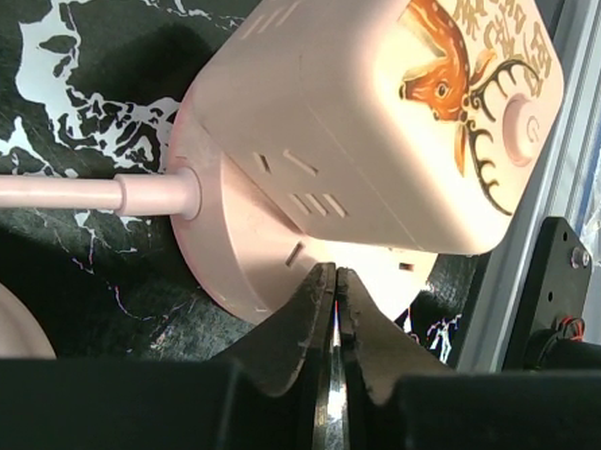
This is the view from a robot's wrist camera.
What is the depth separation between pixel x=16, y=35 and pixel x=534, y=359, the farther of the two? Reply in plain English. Pixel x=534, y=359 sits 156 mm further back.
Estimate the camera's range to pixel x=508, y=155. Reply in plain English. It's about 101 mm away.
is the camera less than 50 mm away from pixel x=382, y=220 Nope
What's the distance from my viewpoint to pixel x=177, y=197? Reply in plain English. 130 mm from the camera.
